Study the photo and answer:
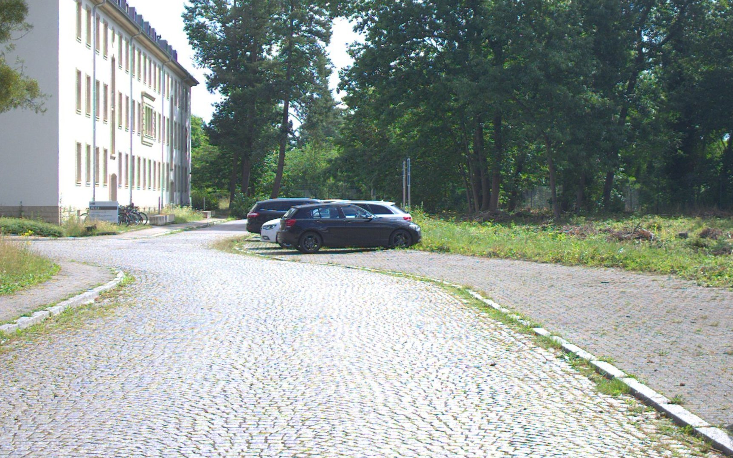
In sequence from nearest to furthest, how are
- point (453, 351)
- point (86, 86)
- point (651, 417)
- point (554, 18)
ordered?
1. point (651, 417)
2. point (453, 351)
3. point (86, 86)
4. point (554, 18)

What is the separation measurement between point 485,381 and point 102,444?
4.44 meters

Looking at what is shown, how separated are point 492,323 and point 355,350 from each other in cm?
458

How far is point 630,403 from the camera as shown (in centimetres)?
1172

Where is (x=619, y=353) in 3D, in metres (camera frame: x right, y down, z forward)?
(2.61, 1.28, 15.06)

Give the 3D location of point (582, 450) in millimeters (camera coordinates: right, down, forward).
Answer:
(1393, 1415, 9372)

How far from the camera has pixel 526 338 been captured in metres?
17.1

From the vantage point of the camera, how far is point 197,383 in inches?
477

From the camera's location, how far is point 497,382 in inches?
499

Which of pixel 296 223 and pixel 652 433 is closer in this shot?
pixel 652 433

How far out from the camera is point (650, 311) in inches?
812

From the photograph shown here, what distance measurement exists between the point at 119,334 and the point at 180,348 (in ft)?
6.51

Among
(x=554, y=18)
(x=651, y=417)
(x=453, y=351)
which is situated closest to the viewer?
(x=651, y=417)

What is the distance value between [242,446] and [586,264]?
25300 millimetres

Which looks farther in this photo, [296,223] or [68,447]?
[296,223]

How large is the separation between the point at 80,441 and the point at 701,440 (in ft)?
13.6

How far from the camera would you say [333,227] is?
4255 centimetres

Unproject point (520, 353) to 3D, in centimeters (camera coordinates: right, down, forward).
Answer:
(162, 130, 1532)

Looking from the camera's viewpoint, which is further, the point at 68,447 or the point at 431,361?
the point at 431,361

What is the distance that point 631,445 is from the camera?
969 cm

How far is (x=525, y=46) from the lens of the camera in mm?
79763

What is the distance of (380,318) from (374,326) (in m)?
1.01

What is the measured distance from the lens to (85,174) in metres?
69.7
